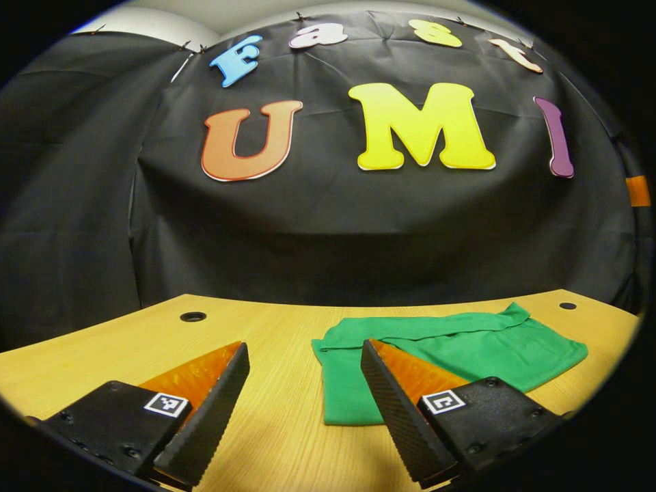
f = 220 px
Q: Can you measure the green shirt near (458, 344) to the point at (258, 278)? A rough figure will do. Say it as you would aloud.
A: Forty-five centimetres
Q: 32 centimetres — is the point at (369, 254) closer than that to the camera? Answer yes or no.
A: No
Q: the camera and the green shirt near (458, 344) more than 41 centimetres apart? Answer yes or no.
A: No
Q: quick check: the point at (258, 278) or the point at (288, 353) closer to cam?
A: The point at (288, 353)
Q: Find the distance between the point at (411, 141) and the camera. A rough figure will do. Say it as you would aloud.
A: Forty-three centimetres
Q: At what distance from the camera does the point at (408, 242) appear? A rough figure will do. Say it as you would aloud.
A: Forty-four centimetres
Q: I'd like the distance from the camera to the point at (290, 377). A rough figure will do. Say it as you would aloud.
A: Twenty-one centimetres
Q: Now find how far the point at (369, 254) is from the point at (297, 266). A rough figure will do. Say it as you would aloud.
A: Sixteen centimetres
